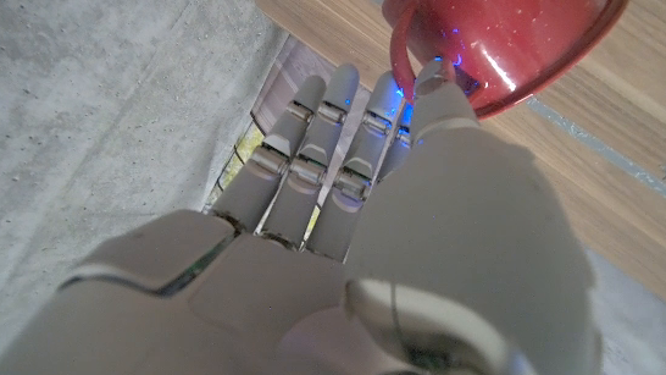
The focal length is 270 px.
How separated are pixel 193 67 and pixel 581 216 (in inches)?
29.79

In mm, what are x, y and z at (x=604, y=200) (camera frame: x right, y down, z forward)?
(400, 19, 395)

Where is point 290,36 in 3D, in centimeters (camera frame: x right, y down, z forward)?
(-9.3, -31.0, 60.6)

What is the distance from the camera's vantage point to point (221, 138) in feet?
2.475

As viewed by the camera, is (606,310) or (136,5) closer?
(136,5)

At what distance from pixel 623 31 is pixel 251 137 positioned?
0.564 meters

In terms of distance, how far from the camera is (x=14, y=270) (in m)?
0.434

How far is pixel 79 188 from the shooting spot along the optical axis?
45.5 centimetres

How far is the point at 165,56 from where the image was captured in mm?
460

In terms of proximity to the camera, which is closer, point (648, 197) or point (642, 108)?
point (642, 108)

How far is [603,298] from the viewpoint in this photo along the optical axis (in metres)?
0.546

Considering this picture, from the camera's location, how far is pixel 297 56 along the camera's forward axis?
601mm

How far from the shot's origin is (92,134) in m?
0.425

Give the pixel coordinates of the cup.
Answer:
[501,28]

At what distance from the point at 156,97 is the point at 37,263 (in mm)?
326

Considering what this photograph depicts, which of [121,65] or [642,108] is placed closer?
[642,108]

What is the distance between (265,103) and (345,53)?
211 mm

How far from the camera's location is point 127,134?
0.480m
